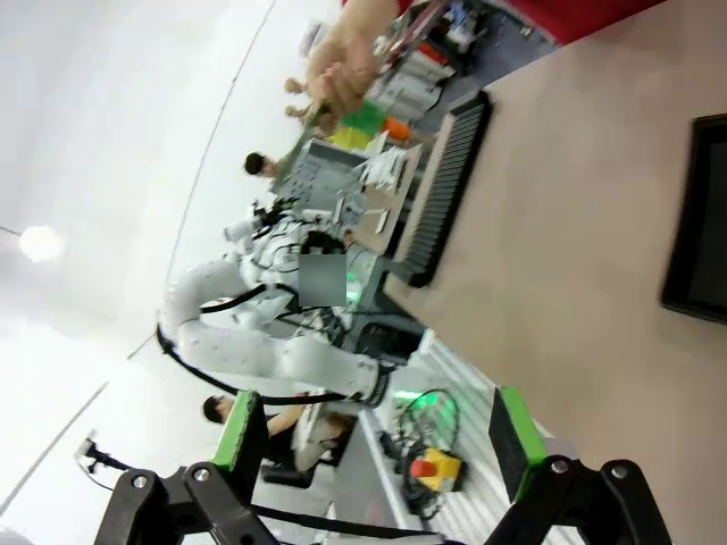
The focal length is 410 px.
How far from the camera would you say the spot at <224, 158> is? Round it. Answer: 499 centimeters
the spot at <462, 178> or the spot at <687, 403> nearer to camera Answer: The spot at <687, 403>
Okay, the spot at <690, 323> versus the spot at <683, 461>: which one's closer to the camera? Answer: The spot at <683, 461>
Work out how far the spot at <153, 452> is from the camera's viewpoint. Round it. Answer: 300 centimeters
What's the depth to the spot at <244, 109>? Round it. Answer: 487 centimeters
How far off is the spot at <462, 178> from the spot at <683, 461>? Round it. Answer: 73 centimeters
